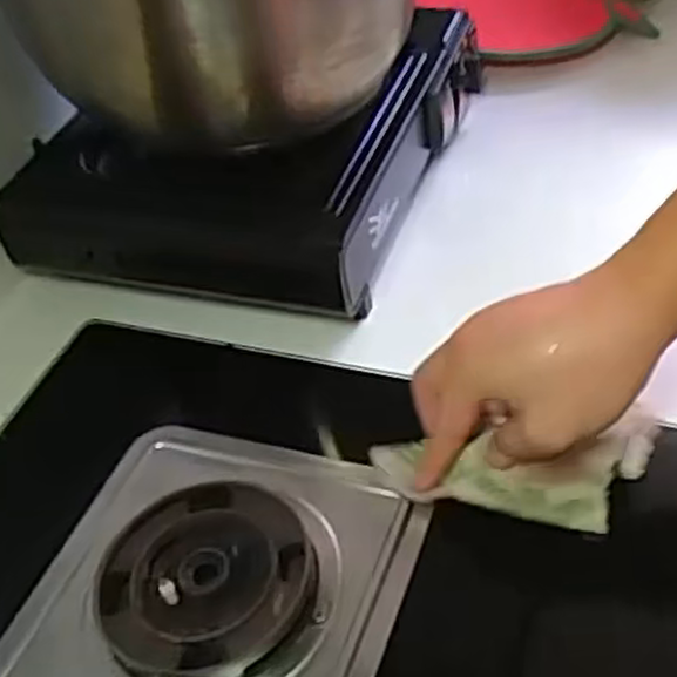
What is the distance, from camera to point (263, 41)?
1.673 feet

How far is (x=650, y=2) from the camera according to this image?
86.2 cm

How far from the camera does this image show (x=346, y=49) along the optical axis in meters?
0.543

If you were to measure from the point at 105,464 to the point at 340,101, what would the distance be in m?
0.498

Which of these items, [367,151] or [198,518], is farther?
[367,151]

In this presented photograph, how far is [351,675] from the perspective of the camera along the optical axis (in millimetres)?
431

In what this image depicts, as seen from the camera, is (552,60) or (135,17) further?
(552,60)

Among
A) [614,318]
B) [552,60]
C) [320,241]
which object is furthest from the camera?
[552,60]

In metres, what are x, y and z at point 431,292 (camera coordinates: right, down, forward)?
(0.091, -0.044, 0.834)

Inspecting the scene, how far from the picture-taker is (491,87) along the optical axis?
0.833m

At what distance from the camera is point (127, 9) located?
497 millimetres

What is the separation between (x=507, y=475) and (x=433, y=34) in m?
0.456

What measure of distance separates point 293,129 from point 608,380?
0.283 m

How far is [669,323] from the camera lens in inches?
15.01

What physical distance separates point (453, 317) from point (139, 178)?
0.335m

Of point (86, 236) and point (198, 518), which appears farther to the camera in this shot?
point (86, 236)

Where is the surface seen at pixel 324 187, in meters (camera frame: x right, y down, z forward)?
(-0.007, -0.103, 0.607)

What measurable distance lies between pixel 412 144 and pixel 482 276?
18.1 cm

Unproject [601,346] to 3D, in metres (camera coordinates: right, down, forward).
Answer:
(0.121, 0.004, 0.389)

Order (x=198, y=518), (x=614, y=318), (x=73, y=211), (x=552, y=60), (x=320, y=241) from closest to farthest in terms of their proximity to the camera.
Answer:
1. (x=614, y=318)
2. (x=198, y=518)
3. (x=320, y=241)
4. (x=73, y=211)
5. (x=552, y=60)

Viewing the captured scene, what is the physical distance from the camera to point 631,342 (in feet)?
1.265

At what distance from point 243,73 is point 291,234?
0.105 metres

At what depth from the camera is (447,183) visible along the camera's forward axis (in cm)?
81.0
